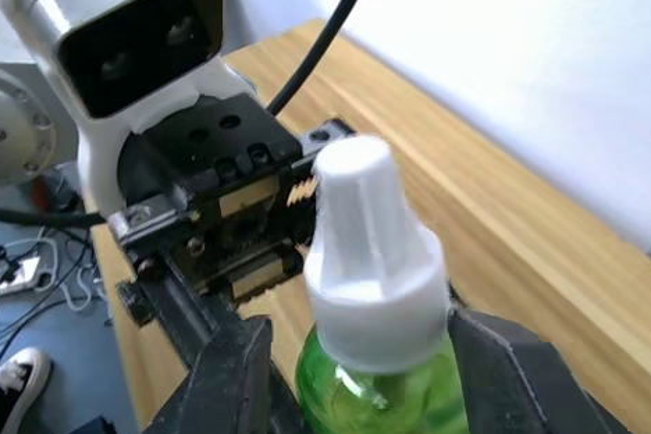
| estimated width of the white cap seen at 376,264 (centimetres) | 2.3 |
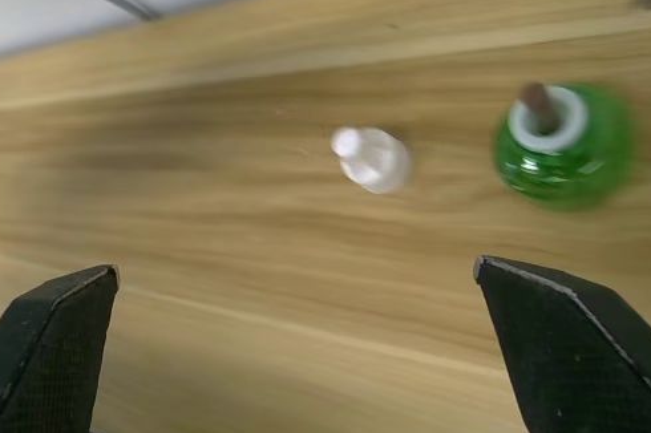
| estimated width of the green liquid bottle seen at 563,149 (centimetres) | 4.8 |
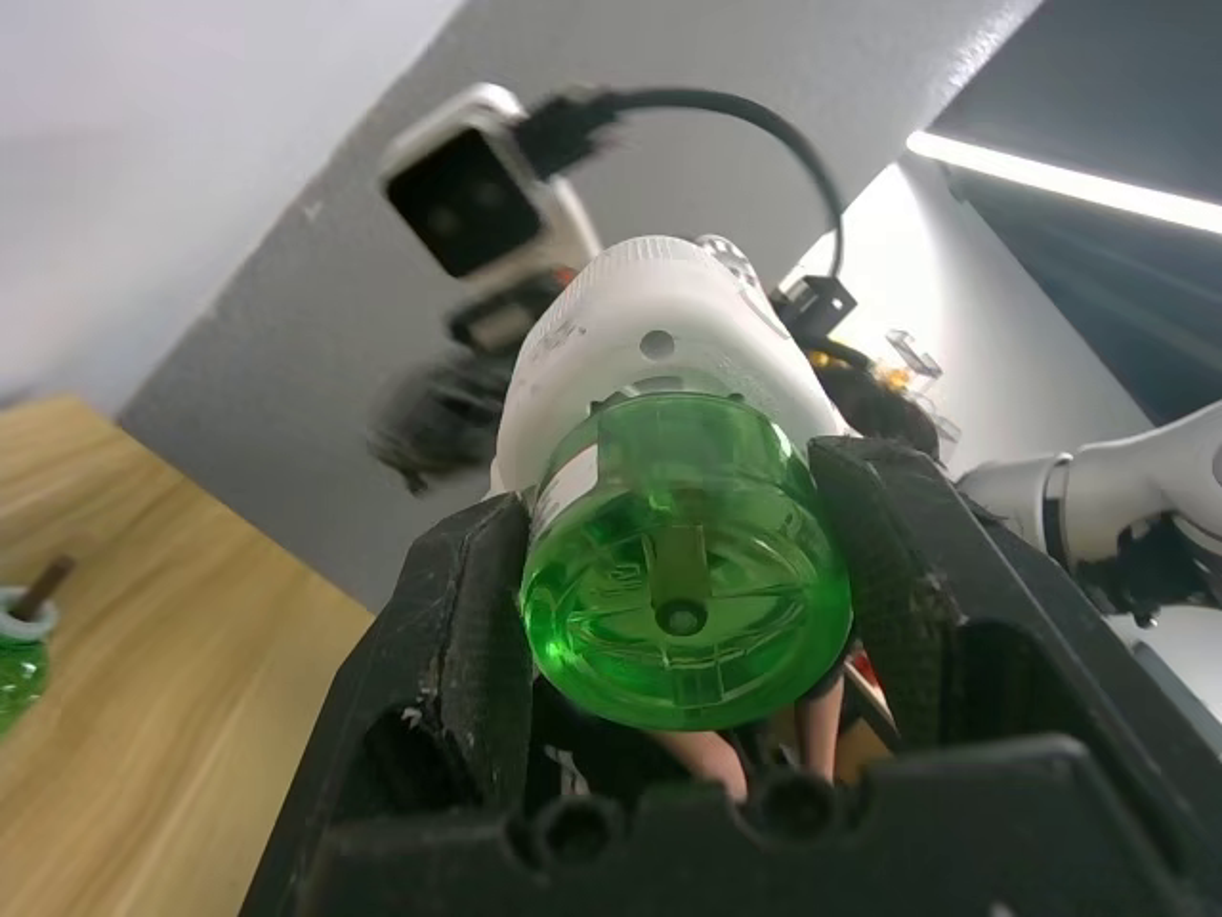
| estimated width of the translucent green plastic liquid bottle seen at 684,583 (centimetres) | 3.9 |
